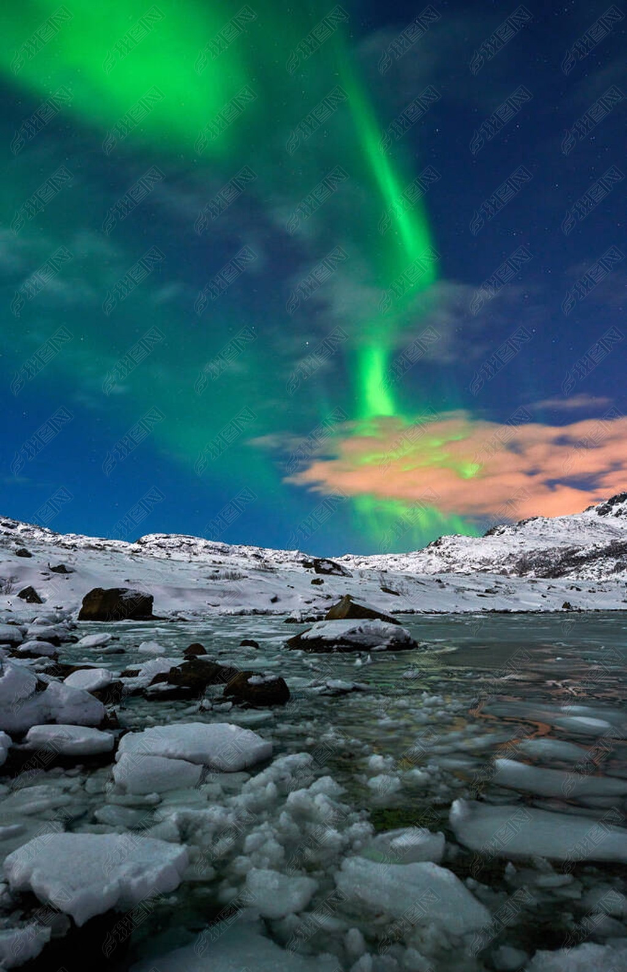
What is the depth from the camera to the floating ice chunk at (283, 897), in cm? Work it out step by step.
Edges: (242, 889), (310, 902)
Real size across the view: about 31.6 cm
Size in pixels = sqrt((310 - 242)^2 + (902 - 889)^2) = 69 px
Focal length: about 510 px
Distance from the camera = focal length * real size / size in pixels = 510 * 31.6 / 69 = 233.6 cm
